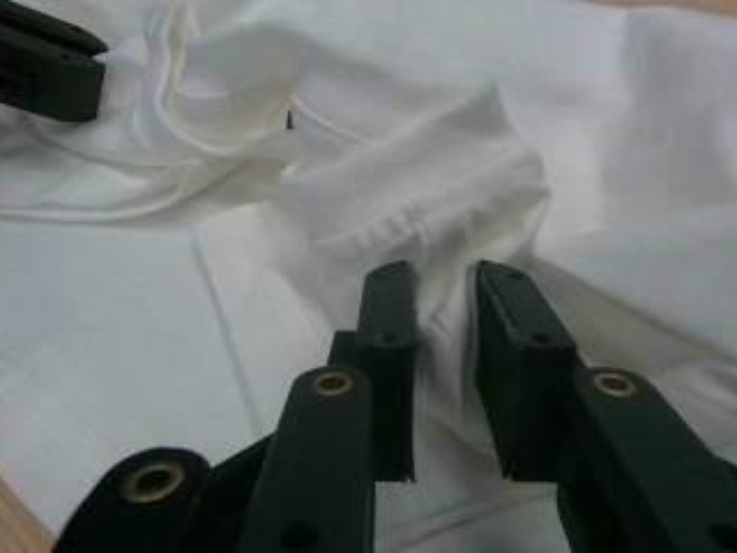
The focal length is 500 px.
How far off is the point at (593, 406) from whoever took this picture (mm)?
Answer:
approximately 64 millimetres
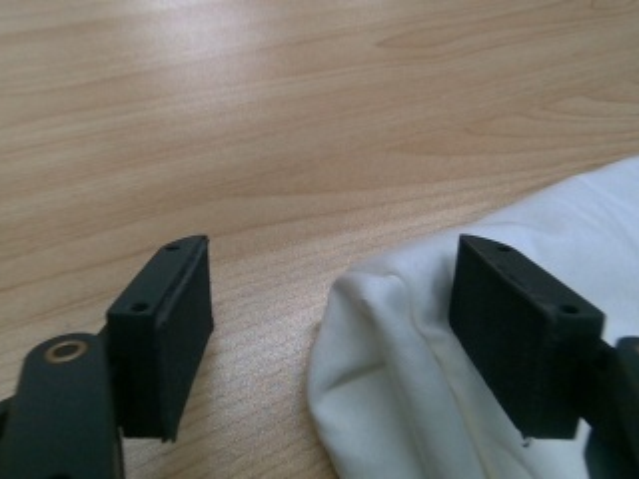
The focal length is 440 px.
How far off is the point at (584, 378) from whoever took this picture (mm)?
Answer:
approximately 71 millimetres
